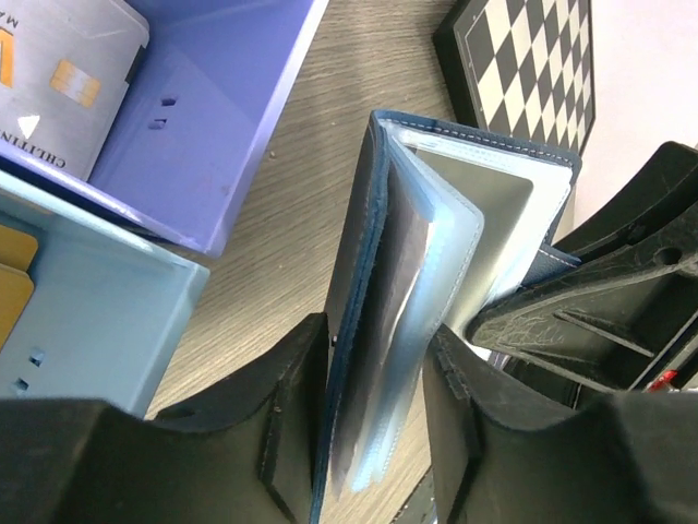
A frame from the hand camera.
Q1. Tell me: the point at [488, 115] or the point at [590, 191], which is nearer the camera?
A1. The point at [488, 115]

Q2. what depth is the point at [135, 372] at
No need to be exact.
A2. 0.10 metres

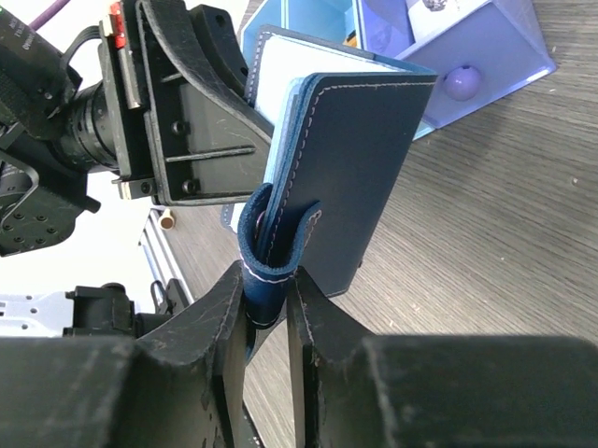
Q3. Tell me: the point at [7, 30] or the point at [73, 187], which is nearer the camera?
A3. The point at [7, 30]

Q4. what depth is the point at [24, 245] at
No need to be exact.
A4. 0.28 metres

